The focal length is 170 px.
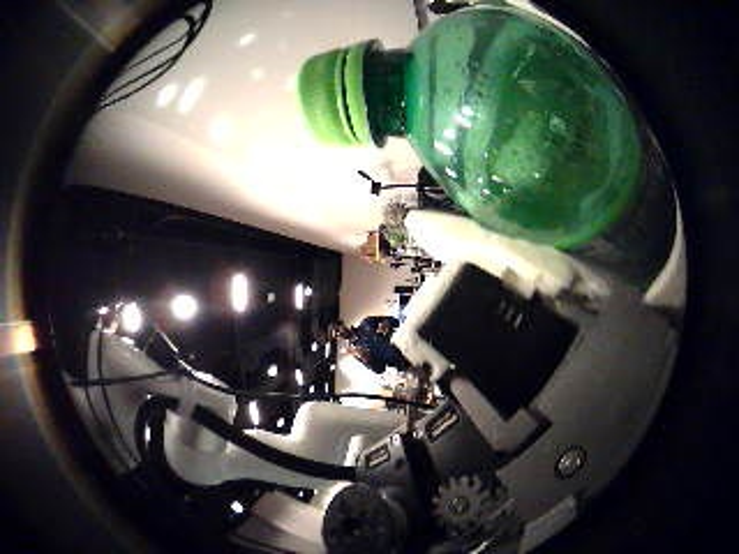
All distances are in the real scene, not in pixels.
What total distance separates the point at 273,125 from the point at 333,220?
1.87 m

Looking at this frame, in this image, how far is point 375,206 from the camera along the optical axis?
6.344 feet

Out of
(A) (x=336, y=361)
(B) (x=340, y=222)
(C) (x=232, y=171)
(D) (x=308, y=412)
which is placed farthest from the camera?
(A) (x=336, y=361)

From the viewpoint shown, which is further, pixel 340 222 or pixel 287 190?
pixel 340 222

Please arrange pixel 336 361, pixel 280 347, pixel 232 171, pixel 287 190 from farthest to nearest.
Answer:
pixel 336 361 → pixel 280 347 → pixel 287 190 → pixel 232 171

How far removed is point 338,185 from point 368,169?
382mm

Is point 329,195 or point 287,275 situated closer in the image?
point 329,195

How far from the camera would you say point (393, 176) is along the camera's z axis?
1.26 metres

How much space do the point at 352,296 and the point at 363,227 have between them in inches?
182.02

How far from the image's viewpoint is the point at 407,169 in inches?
45.12

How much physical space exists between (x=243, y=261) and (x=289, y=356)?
2935 millimetres

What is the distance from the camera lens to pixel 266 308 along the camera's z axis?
3.83 meters

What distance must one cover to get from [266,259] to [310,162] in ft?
11.22

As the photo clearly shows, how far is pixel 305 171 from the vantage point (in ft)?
4.01

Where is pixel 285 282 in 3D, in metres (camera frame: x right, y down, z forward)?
(-2.253, 0.257, 4.478)

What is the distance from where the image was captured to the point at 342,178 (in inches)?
52.63

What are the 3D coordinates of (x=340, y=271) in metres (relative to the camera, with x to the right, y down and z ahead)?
(-1.216, -0.081, 7.411)

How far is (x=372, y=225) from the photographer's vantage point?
2716mm

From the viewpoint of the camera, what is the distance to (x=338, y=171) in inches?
48.43

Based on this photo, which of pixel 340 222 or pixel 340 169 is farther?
pixel 340 222

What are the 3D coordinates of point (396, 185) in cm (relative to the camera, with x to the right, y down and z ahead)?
(19.4, -64.2, 122.0)

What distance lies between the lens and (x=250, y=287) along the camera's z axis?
339.1cm

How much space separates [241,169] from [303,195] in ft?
2.24
